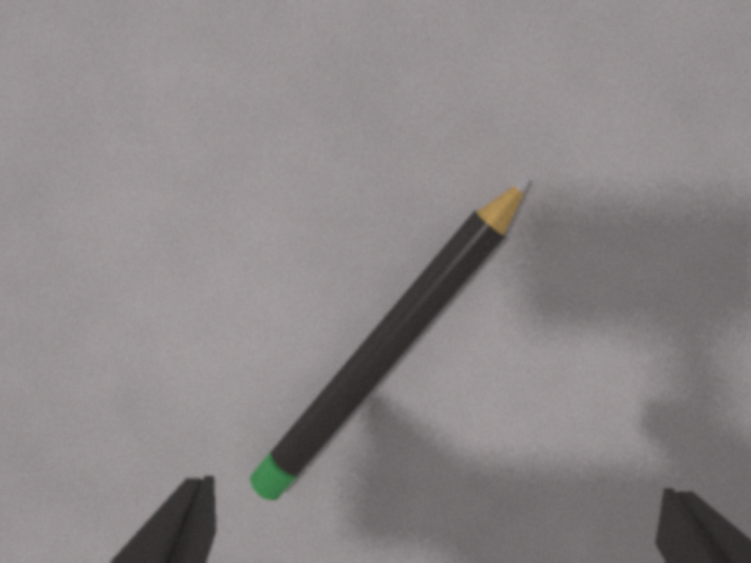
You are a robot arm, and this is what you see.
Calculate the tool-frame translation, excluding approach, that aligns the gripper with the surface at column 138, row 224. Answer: left: 2.5 inches, up: 0.9 inches
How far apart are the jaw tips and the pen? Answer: approximately 2.6 inches
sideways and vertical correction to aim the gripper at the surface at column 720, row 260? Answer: right: 2.8 inches, up: 0.6 inches
